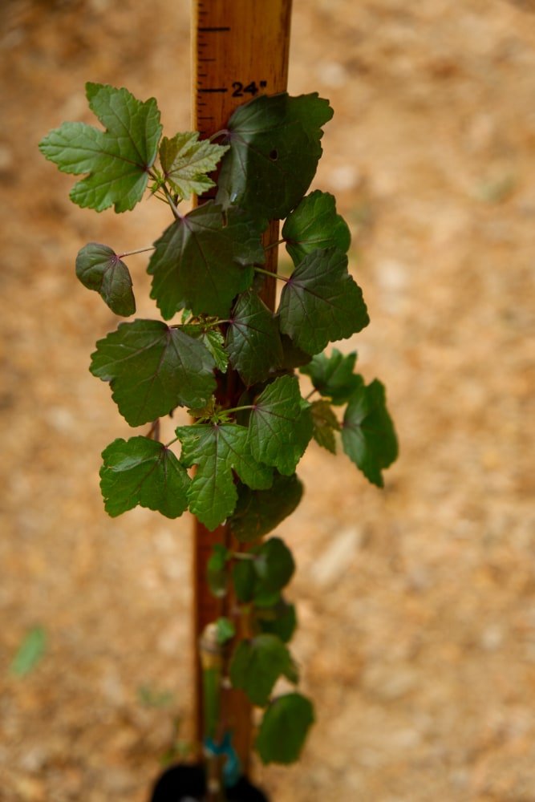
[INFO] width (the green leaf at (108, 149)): 54 mm.
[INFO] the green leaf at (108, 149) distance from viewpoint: 537 mm.
